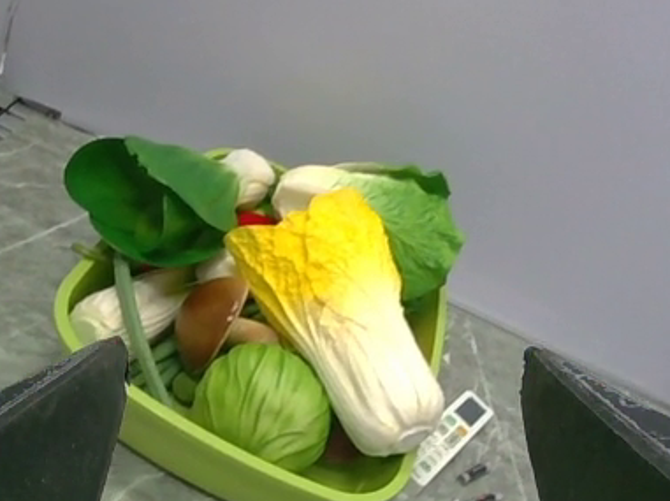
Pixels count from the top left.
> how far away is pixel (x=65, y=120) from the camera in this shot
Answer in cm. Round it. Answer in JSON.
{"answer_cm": 77}
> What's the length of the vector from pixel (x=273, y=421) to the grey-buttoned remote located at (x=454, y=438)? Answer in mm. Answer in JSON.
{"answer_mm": 234}
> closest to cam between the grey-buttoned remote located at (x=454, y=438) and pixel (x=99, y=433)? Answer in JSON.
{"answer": "pixel (x=99, y=433)"}
